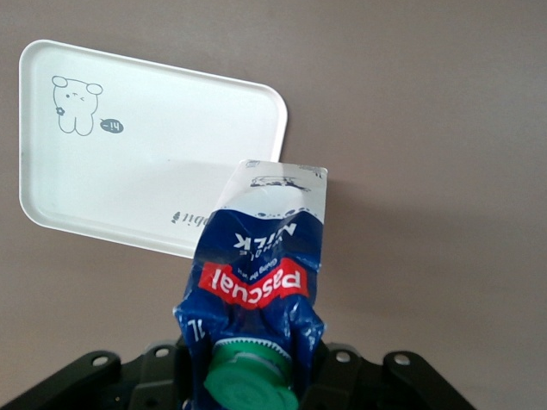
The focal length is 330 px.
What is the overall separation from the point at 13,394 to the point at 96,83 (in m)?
0.49

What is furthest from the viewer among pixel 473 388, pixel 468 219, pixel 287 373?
pixel 473 388

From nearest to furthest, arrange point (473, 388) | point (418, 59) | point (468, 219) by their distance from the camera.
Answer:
point (418, 59)
point (468, 219)
point (473, 388)

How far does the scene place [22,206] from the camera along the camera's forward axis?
1.374 feet

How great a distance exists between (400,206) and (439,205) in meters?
0.05

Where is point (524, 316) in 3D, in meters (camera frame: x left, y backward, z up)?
(-0.325, -0.425, -0.145)

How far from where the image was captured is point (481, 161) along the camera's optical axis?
0.38 m

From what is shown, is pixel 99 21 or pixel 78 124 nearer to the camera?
pixel 99 21

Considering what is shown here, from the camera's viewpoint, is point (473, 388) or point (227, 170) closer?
point (227, 170)

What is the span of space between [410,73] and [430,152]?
9.2 centimetres

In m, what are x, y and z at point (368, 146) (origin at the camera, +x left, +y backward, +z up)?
(-0.110, -0.386, 0.068)

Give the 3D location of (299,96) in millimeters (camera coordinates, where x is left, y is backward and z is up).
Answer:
(-29, -377, 122)

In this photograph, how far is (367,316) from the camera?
17.28 inches

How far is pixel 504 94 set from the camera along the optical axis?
14.30 inches

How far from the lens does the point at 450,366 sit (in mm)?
450

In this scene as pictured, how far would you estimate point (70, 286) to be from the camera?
1.493 feet

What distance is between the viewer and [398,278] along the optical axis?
42.3 cm

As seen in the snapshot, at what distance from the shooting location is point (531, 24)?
13.61 inches

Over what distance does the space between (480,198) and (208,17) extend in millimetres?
375

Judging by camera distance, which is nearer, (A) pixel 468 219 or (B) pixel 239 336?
(B) pixel 239 336

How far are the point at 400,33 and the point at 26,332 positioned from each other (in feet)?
2.06

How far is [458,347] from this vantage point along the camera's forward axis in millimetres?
442

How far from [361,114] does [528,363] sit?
1.322 feet
